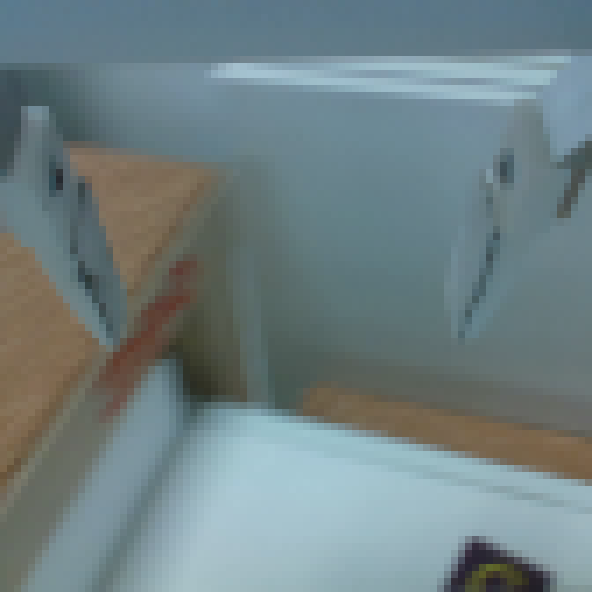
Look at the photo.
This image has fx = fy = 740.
the depth at point (x=391, y=398)?

485 millimetres

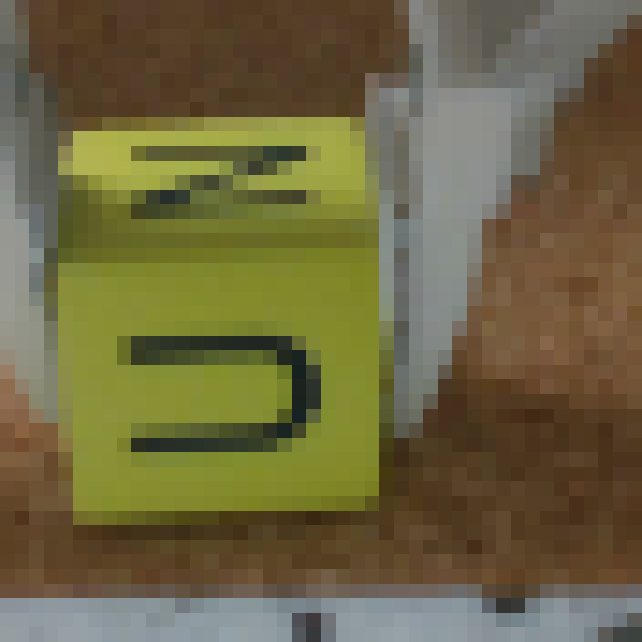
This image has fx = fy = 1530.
the depth at point (x=269, y=36)?

322 millimetres

